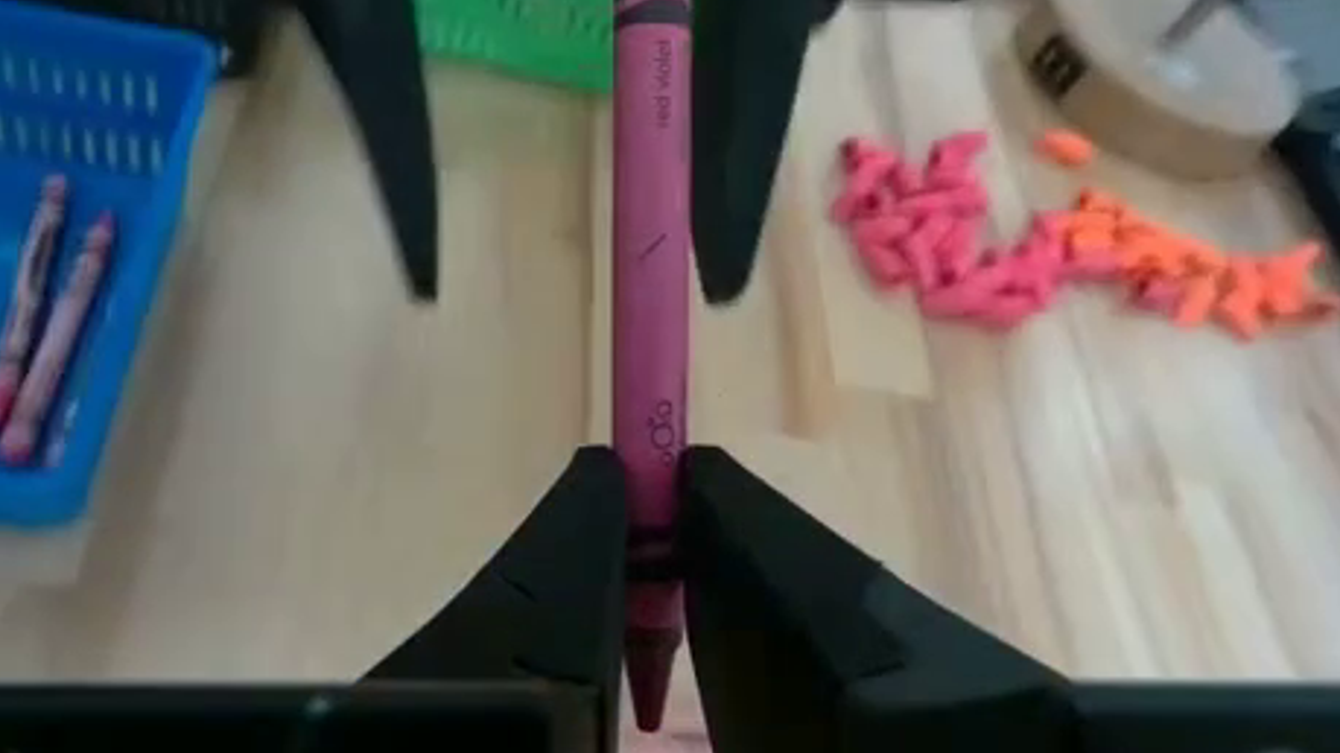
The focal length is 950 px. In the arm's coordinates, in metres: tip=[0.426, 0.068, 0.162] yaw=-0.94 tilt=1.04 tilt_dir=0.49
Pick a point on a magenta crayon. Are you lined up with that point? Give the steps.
Magenta crayon: at (652, 261)
Going straight down, the gripper lands at: (666, 481)
Error right in the picture ≈ -0.008 m
Error up in the picture ≈ 0.012 m
Picture right, in the arm's axes = (cos(yaw), sin(yaw)) = (cos(-0.94), sin(-0.94)) = (0.590, -0.808)
Picture up, in the arm's axes = (-sin(yaw), cos(yaw)) = (0.808, 0.590)
Move = error right * picture right + error up * picture up = -0.008 * (0.590, -0.808) + 0.012 * (0.808, 0.590) = (0.005, 0.014) m
Target = tip + move = (0.426, 0.068) + (0.005, 0.014) = (0.431, 0.082) m
Distance to move = sqrt(0.005^2 + 0.014^2) = 0.015 m
Lined up (within 0.02 m)? 0.015 < 0.02, so yes
